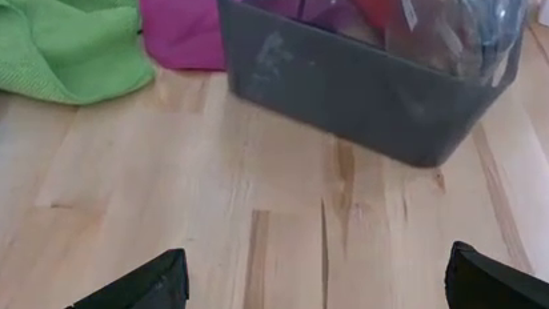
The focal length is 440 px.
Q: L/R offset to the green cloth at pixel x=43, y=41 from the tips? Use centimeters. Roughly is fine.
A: left: 19 centimeters
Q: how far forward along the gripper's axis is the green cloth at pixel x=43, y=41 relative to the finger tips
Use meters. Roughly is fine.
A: roughly 0.25 meters
